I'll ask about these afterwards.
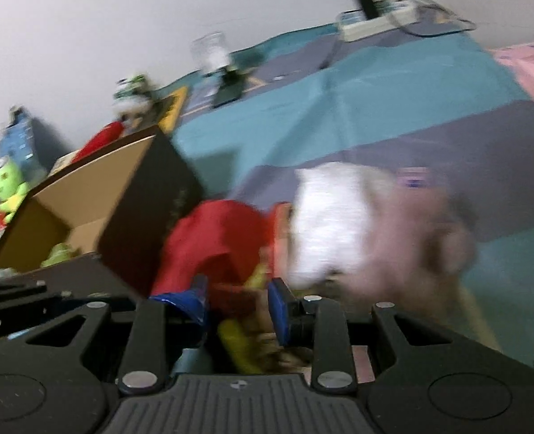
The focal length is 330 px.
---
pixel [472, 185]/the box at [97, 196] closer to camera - Pixel [472, 185].
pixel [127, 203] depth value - 0.280 m.
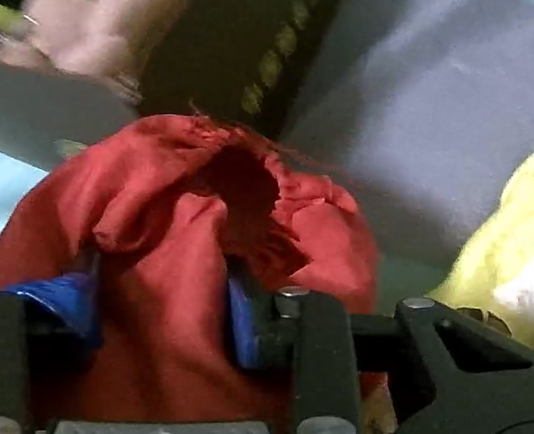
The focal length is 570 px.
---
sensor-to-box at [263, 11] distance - 0.229 m.
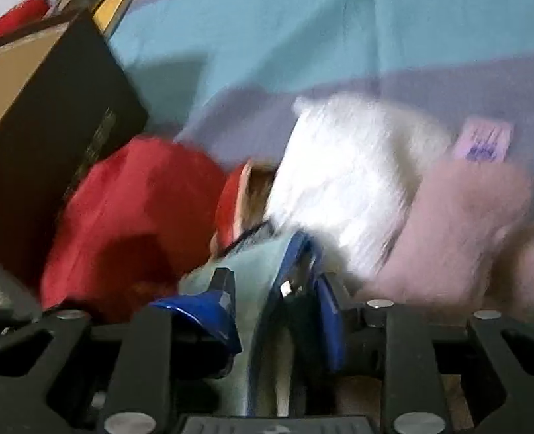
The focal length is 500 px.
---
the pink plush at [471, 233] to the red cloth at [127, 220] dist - 0.143 m.
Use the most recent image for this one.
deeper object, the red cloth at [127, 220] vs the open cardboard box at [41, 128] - The open cardboard box.
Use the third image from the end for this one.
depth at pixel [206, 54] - 0.572 m.
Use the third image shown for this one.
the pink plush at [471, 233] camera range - 0.143 m.
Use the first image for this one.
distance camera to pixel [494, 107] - 0.294 m.
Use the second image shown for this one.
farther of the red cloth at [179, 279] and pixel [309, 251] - Pixel [309, 251].
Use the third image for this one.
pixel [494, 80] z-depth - 0.278 m.
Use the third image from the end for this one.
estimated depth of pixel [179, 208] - 0.356 m.
